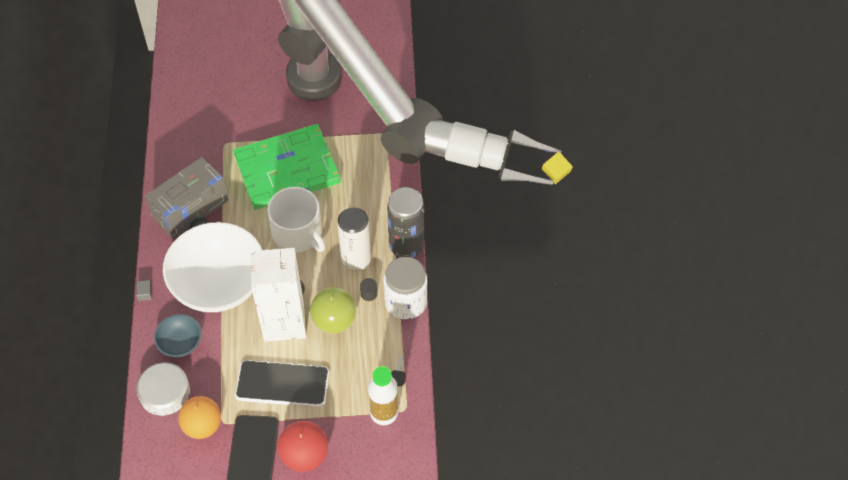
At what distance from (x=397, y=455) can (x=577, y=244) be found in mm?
1264

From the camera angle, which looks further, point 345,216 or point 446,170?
point 446,170

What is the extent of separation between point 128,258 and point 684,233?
141.3 centimetres

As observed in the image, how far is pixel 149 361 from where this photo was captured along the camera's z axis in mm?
2173

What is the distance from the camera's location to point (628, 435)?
2948mm

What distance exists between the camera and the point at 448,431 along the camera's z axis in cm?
295.3

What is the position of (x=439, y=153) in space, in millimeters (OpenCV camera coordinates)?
(28, -156, 2279)

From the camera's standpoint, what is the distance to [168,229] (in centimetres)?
227.8

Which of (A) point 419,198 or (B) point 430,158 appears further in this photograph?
(B) point 430,158

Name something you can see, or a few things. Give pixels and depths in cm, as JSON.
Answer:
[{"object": "cylinder", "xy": [368, 289], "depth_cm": 221.1}, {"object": "block", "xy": [557, 167], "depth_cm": 225.8}]

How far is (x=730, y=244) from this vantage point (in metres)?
3.221

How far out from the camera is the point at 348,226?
2.156m

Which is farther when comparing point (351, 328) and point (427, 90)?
point (427, 90)

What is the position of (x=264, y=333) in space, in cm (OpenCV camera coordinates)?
(-27.3, 16.0, 216.5)

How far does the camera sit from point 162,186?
2.270 metres

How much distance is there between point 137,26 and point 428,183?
985 mm

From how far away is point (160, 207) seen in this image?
7.370ft

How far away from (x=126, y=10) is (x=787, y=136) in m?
1.881
